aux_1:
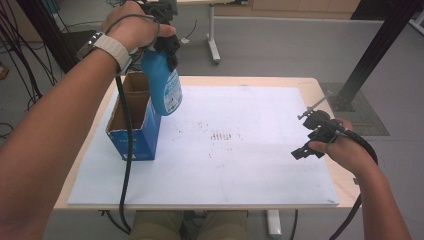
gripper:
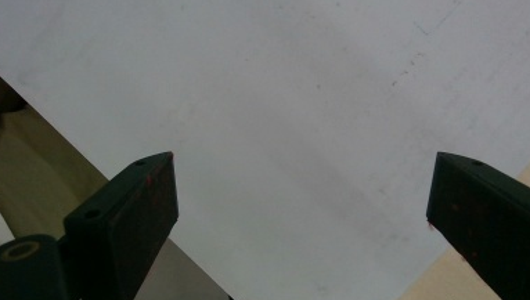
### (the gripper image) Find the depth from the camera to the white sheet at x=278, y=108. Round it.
22 centimeters or so.

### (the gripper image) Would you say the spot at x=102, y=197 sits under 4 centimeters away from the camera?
No.

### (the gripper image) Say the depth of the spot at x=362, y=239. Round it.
Looks like 22 centimeters.

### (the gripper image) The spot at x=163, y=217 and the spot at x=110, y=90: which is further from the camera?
The farther one is the spot at x=110, y=90.

